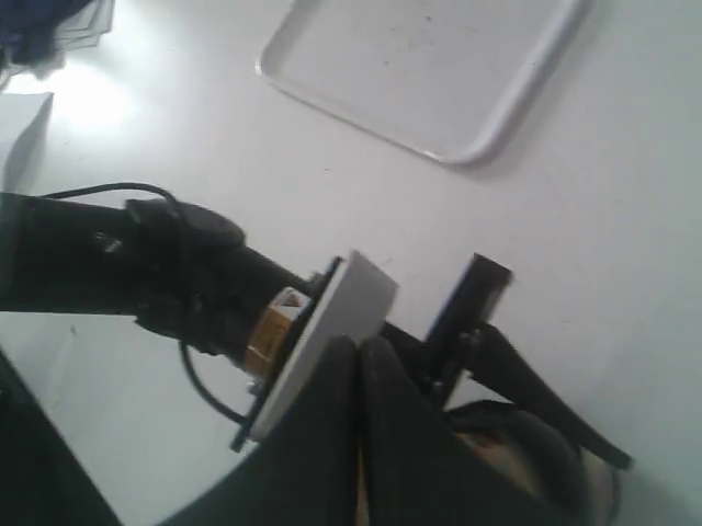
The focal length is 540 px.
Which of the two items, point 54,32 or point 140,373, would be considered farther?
point 54,32

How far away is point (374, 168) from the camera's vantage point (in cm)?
45.0

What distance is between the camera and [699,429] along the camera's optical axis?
30.8cm

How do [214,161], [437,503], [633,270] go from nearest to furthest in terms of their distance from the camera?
[437,503] → [633,270] → [214,161]

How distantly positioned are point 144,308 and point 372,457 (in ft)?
0.721

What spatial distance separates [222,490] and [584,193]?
367mm

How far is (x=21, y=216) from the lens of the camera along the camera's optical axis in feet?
0.784

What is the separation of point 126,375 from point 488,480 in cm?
46.2

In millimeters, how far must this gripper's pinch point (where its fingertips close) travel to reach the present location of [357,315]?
73

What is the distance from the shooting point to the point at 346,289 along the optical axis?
7.44 inches

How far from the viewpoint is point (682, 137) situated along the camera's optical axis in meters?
0.368

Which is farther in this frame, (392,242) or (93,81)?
(93,81)

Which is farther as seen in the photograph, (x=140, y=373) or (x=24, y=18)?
(x=24, y=18)

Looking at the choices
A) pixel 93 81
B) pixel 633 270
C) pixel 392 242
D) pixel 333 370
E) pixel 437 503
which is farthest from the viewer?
pixel 93 81

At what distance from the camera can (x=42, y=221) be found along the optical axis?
24.4cm

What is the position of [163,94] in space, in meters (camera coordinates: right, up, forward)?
(-0.198, 0.155, 0.580)

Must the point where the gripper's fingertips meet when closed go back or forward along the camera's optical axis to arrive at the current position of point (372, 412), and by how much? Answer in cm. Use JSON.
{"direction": "back", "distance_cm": 3.3}

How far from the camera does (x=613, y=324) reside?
343 mm

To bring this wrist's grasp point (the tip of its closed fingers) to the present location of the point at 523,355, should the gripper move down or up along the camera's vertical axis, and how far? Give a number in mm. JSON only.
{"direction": "down", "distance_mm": 44}

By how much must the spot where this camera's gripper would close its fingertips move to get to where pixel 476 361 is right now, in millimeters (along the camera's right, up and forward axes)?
(57, -22, 120)

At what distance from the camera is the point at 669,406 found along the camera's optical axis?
1.041ft

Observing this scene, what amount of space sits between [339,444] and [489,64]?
420 millimetres

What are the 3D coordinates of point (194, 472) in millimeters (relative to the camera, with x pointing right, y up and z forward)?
(-118, -178, 416)

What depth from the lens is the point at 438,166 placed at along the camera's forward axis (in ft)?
1.408

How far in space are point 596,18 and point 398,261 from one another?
0.243 meters

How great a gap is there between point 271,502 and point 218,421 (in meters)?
0.387

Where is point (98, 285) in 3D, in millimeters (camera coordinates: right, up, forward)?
(-118, -21, 256)
